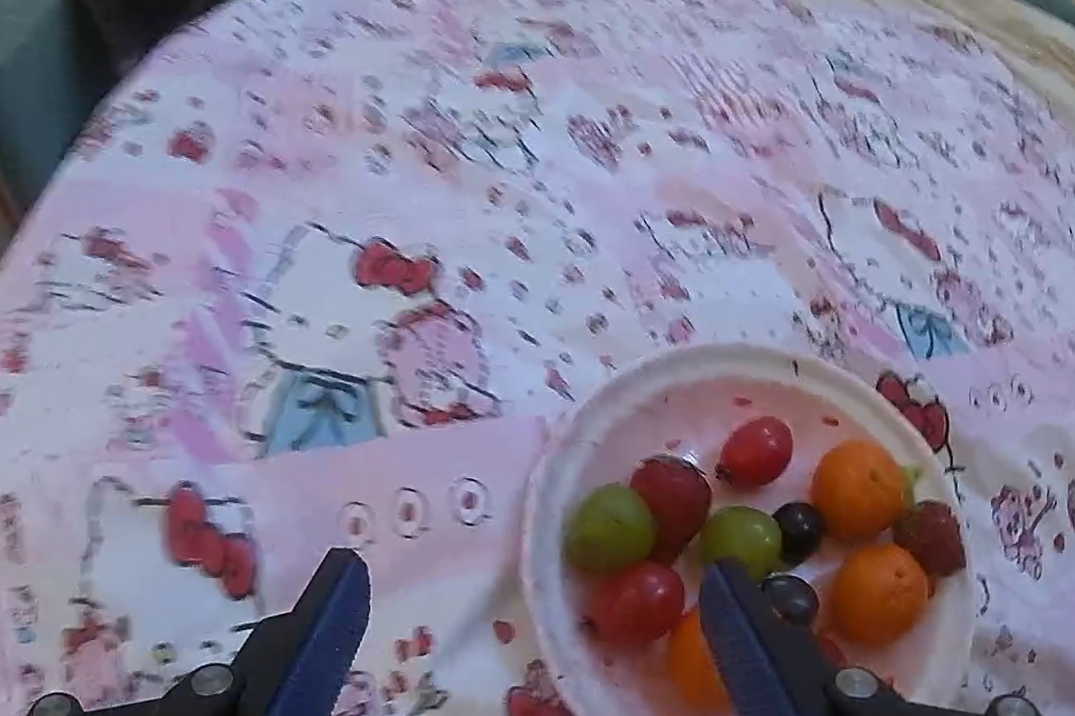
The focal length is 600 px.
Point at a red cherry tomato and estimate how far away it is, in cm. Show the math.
Position in the image: (637, 602)
Edge pixels: (593, 624), (683, 586)
Apparent size = sqrt((683 - 593)^2 + (624 - 586)^2) = 98 px
Physical size ≈ 3.4 cm
Depth = focal length * physical size / apparent size = 600 * 3.4 / 98 = 20.8 cm
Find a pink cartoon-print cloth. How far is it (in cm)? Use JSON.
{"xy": [306, 303], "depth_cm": 26.3}
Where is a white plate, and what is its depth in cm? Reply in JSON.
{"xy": [681, 403], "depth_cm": 25.3}
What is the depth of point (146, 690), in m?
0.168
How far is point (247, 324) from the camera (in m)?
0.251
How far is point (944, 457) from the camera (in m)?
0.249
